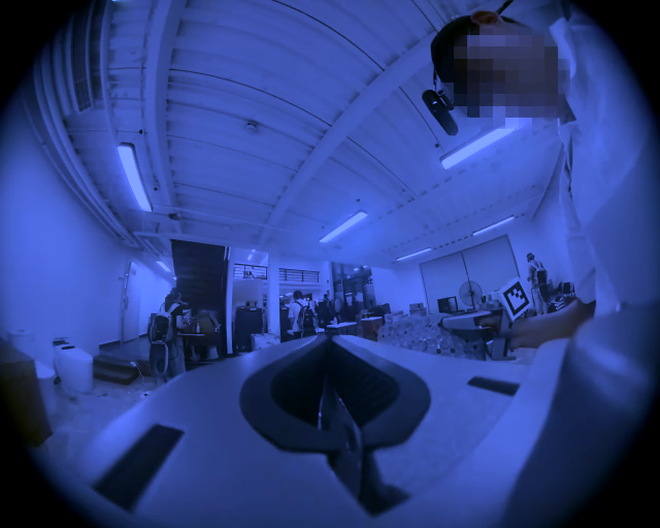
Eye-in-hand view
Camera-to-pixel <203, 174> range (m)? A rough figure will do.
That's 1.5 m.

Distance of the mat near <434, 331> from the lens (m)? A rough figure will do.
The depth is 0.3 m.

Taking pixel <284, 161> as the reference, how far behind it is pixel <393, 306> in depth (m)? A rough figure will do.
The gap is 4.0 m.

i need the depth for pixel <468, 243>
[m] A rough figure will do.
Roughly 4.2 m.

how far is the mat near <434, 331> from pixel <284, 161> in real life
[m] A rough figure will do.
Close to 2.0 m.

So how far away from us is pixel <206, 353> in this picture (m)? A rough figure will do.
About 2.2 m from the camera.

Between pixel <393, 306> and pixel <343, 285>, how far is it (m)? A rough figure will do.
It's about 2.1 m.

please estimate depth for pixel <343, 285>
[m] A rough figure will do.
Close to 6.1 m.

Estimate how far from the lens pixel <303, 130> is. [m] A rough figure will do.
It's roughly 1.3 m from the lens.

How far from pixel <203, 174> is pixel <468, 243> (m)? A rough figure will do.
approx 6.9 m

